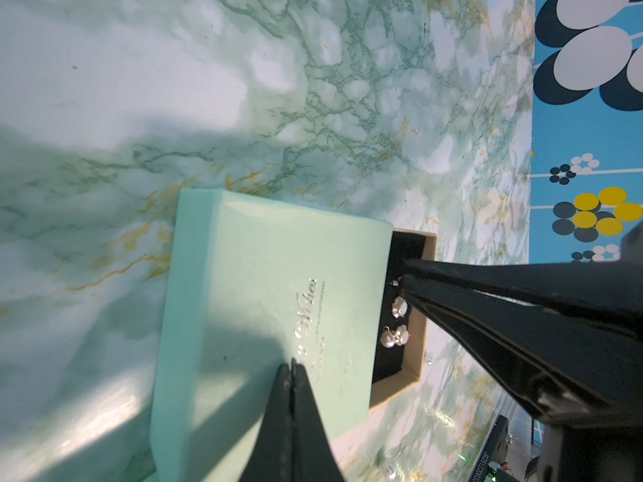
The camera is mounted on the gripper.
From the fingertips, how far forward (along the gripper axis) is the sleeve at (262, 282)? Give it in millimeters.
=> 11 mm
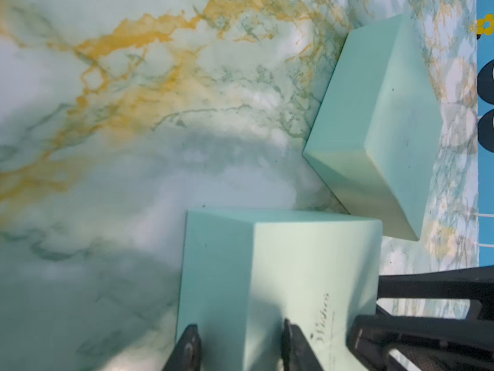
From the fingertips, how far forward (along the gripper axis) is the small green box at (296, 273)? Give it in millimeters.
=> 15 mm
